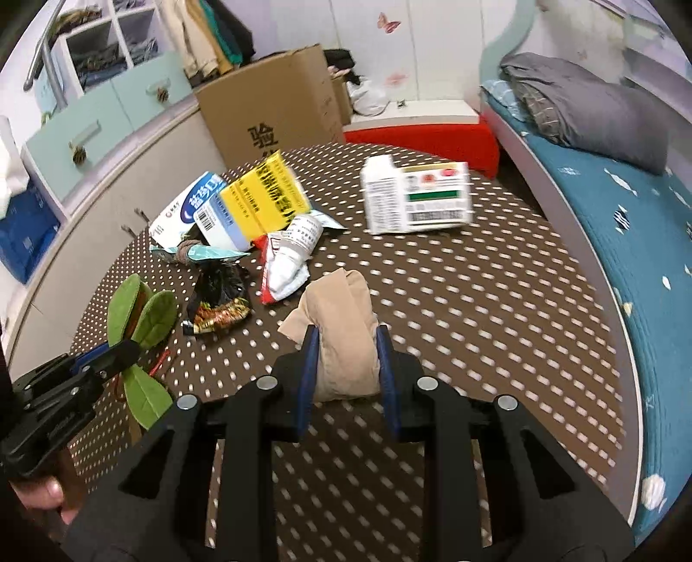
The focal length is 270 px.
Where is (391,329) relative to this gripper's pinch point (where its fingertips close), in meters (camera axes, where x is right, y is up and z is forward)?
(0.025, -0.001, 0.024)

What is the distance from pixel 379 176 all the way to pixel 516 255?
0.381ft

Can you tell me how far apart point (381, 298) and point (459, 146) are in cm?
126.0

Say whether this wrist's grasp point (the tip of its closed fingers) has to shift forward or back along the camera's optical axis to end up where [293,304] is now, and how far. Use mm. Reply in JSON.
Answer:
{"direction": "forward", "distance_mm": 51}

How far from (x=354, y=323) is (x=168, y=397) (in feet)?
0.463

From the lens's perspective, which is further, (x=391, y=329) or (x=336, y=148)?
(x=336, y=148)

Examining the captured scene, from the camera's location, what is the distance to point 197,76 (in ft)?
2.598

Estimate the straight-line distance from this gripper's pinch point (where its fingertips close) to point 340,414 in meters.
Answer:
0.043

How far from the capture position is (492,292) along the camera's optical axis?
0.498 ft

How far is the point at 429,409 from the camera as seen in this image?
0.069 m

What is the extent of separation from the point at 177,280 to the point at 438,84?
1.574 metres

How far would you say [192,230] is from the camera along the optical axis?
8.65 inches

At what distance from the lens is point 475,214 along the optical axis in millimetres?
197

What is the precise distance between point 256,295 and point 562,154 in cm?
108.8

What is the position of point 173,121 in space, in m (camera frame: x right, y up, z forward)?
(-0.624, 0.519, 0.698)

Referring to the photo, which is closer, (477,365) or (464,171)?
(477,365)

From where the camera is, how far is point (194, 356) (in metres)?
0.166

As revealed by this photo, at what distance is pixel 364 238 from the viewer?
0.205m

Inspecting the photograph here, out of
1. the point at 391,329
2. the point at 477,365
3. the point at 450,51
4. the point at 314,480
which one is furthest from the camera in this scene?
the point at 450,51

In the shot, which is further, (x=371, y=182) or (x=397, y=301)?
(x=371, y=182)

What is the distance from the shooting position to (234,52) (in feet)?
2.624

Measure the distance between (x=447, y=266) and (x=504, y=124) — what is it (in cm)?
123.9

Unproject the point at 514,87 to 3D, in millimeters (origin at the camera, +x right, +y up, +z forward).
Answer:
(807, 870, 888)

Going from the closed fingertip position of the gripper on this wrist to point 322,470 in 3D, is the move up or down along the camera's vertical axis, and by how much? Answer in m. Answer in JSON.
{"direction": "down", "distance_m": 0.069}

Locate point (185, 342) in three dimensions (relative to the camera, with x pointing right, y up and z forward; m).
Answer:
(-0.128, -0.060, 0.176)

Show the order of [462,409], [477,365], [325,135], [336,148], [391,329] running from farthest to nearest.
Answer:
[325,135] > [336,148] > [391,329] > [477,365] > [462,409]

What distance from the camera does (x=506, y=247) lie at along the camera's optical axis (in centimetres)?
17.0
